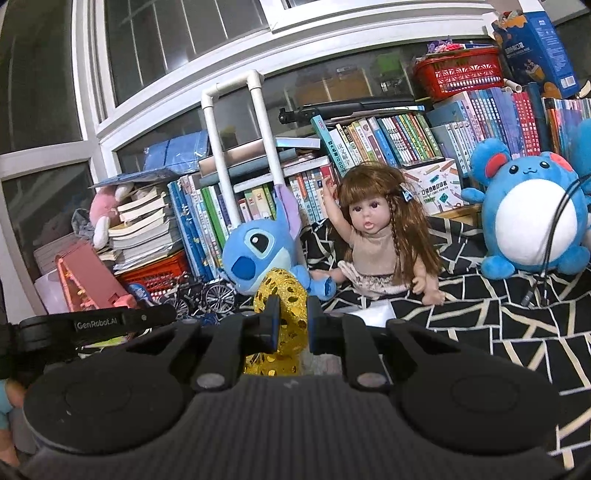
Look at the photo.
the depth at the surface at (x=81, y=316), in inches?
roughly 5.0 in
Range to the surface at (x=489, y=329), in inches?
roughly 10.4 in
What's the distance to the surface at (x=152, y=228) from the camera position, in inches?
roughly 21.3 in
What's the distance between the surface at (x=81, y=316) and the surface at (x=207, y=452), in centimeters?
roughly 14.9 cm
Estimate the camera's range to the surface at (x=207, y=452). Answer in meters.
roughly 0.035 m
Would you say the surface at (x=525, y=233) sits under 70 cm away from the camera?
yes
